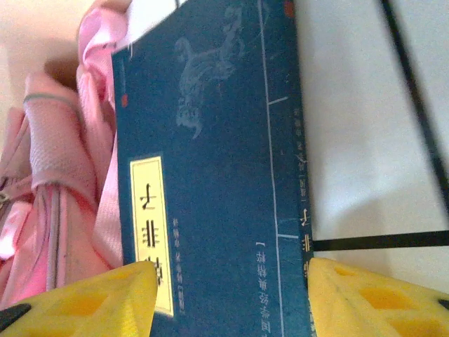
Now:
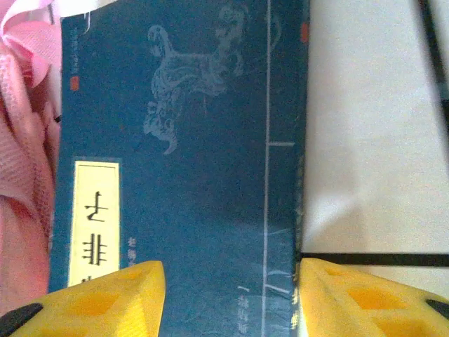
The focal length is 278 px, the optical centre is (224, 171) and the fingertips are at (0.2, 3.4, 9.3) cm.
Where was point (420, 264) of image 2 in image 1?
[435, 243]
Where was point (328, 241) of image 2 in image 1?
[345, 227]
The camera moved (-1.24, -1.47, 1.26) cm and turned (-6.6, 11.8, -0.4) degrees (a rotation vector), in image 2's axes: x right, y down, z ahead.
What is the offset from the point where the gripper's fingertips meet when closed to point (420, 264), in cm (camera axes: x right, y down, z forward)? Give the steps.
In image 1: (435, 243)
Lens distortion: small
Without the rotation = (435, 243) rotated by (6.6, -11.8, 0.4) degrees = (352, 204)
Shift in x = 352 - 420 = -68 px
Pixels from centre = 352 - 224 = 128 px
Depth = (focal length × move right - pixels from centre × move ahead) / shift = (278 × (-1.24) - 128 × 1.26) / (-68) = (-344.72 - 161.28) / (-68) = -506 / (-68) = 7.4 cm
Right of the camera = (x - centre x) × depth / focal length = (420 - 224) × 7.4 / 278 = 5.2 cm
Down from the camera = (y - centre y) × depth / focal length = (264 - 171) × 7.4 / 278 = 2.5 cm
Offset = (right, down, depth) - fingertips = (5.2, 2.5, 7.4) - (0.2, 3.4, 9.3) = (5.0, -0.9, -1.9) cm
Would closing now pinch that exact spot? no
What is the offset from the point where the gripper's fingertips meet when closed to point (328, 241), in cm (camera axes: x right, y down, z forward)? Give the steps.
In image 1: (345, 227)
Lens distortion: small
Without the rotation = (345, 227) rotated by (6.6, -11.8, 0.4) degrees = (280, 192)
Shift in y = 192 - 241 = -49 px
Pixels from centre = 192 - 171 = 21 px
Depth = (focal length × move down - pixels from centre × move ahead) / shift = (278 × (-1.47) - 21 × 1.26) / (-49) = (-408.66 - 26.46) / (-49) = -435.12 / (-49) = 8.9 cm
Right of the camera = (x - centre x) × depth / focal length = (328 - 224) × 8.9 / 278 = 3.3 cm
Down from the camera = (y - centre y) × depth / focal length = (241 - 171) × 8.9 / 278 = 2.2 cm
Offset = (right, down, depth) - fingertips = (3.3, 2.2, 8.9) - (0.2, 3.4, 9.3) = (3.1, -1.2, -0.4) cm
Would closing now pinch that exact spot? maybe
